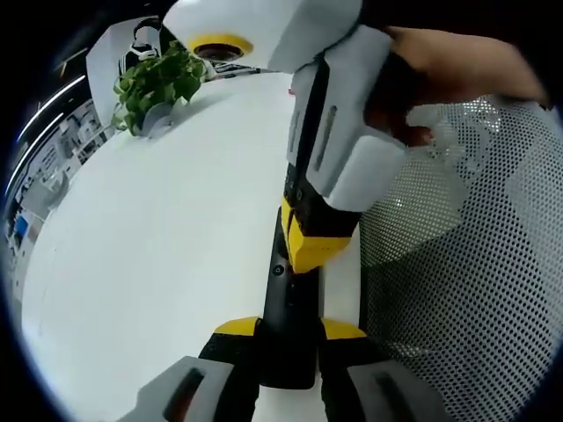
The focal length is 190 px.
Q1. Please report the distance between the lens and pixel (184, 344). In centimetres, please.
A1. Looks like 10.9 cm.

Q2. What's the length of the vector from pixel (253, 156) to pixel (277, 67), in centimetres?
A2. approx 16.4 cm

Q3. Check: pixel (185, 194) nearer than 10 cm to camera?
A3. no

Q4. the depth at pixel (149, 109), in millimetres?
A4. The depth is 323 mm.

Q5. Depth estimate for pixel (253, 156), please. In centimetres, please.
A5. Around 24.0 cm.

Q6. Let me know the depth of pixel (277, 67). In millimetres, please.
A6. 81 mm.

